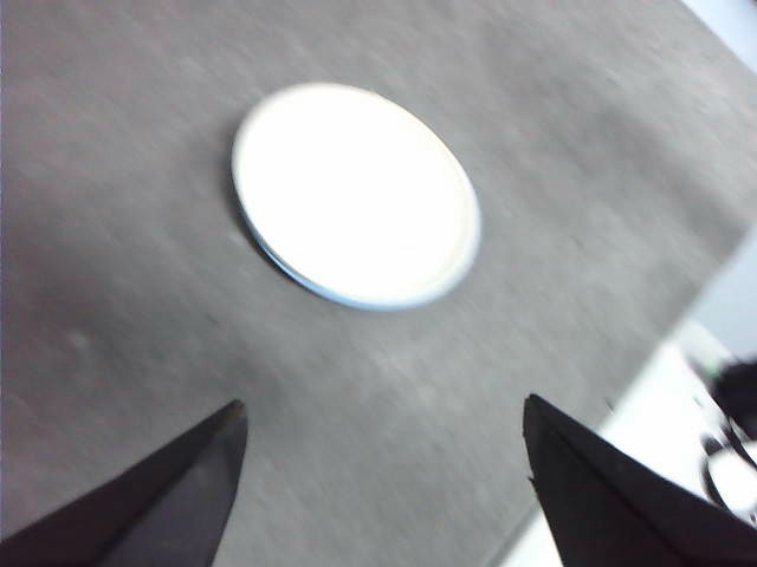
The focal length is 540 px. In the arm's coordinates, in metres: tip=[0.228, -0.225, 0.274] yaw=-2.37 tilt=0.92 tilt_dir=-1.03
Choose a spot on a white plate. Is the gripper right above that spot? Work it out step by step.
White plate: pixel (358, 201)
Where the gripper would land: (272, 532)
Offset right in the picture ≈ 0.044 m
Offset up in the picture ≈ 0.257 m
Picture right, in the arm's axes = (cos(yaw), sin(yaw)) = (cos(-2.37), sin(-2.37)) = (-0.717, -0.697)
Picture up, in the arm's axes = (-sin(yaw), cos(yaw)) = (0.697, -0.717)
Move = offset right · picture right + offset up · picture up = 0.044 · (-0.717, -0.697) + 0.257 · (0.697, -0.717) = (0.148, -0.215) m
New position = tip + move = (0.228, -0.225) + (0.148, -0.215) = (0.376, -0.440) m
Length of the move = √(0.148² + (-0.215)²) = 0.261 m
Lined up (within 0.02 m)? 0.261 ≥ 0.02, so no
